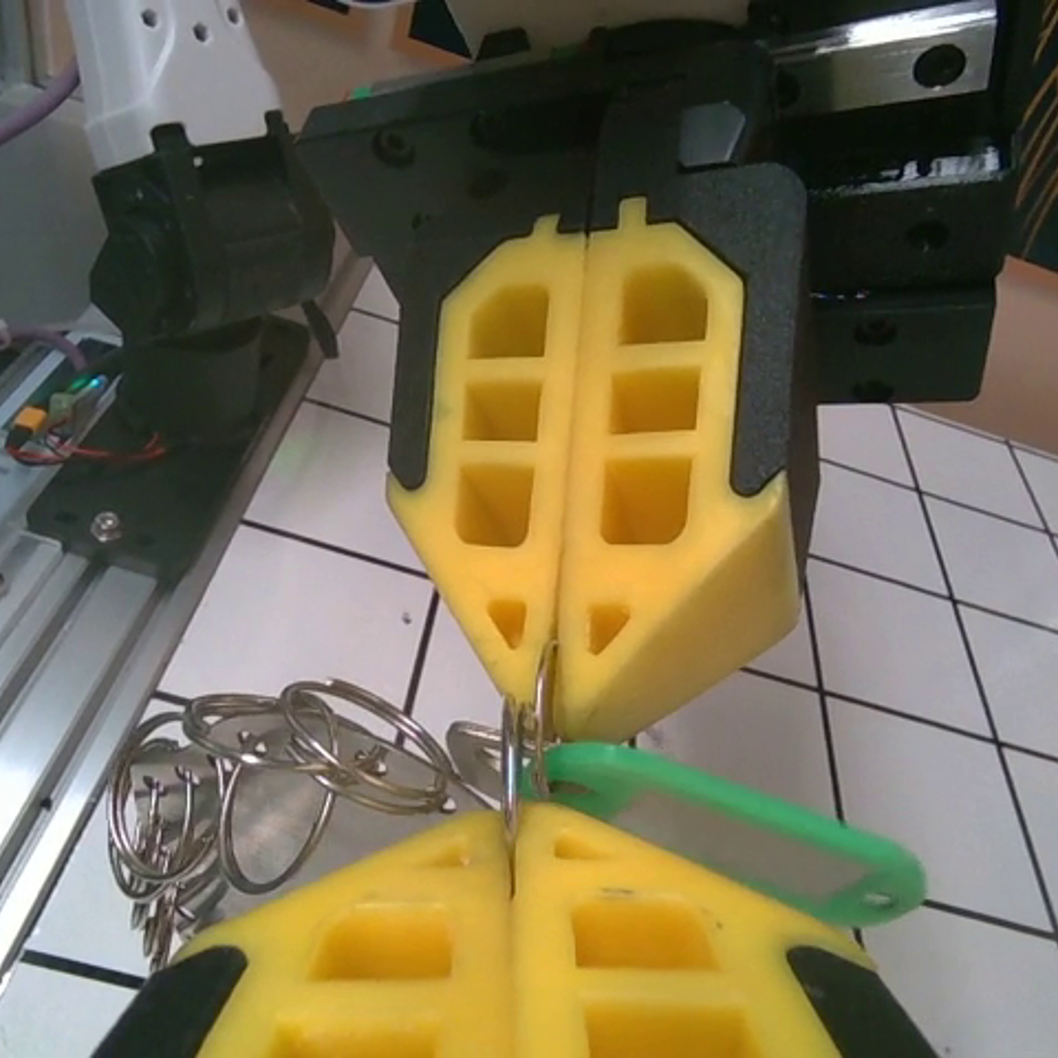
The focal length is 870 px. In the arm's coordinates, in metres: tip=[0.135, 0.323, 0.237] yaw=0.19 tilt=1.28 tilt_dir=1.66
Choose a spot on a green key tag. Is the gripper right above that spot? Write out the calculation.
Green key tag: pixel (739, 834)
Going straight down, the gripper lands: below the picture
Gap right in the picture: about 0.025 m
Gap up in the picture: about 0.005 m
Picture right, in the arm's axes = (cos(yaw), sin(yaw)) = (cos(0.19), sin(0.19)) = (0.982, 0.189)
Picture up, in the arm's axes = (-sin(yaw), cos(yaw)) = (-0.189, 0.982)
Move = gap right * picture right + gap up * picture up = 0.025 * (0.982, 0.189) + 0.005 * (-0.189, 0.982) = (0.024, 0.010) m
New position = tip + move = (0.135, 0.323) + (0.024, 0.010) = (0.159, 0.333) m
Distance to move = sqrt(0.024^2 + 0.010^2) = 0.026 m
Lined up (within 0.02 m)? 0.026 >= 0.02, so no
